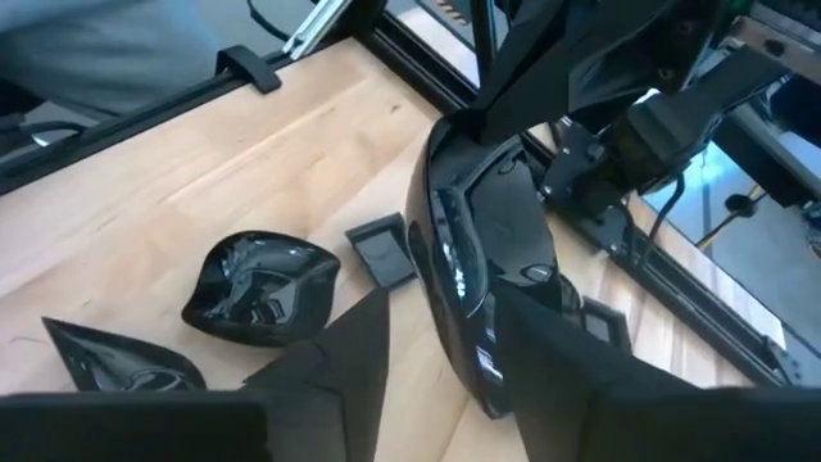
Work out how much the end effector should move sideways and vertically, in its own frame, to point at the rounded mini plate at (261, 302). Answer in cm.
Left by 10.7 cm / down by 8.2 cm.

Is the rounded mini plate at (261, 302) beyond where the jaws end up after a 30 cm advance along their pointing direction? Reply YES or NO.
NO.

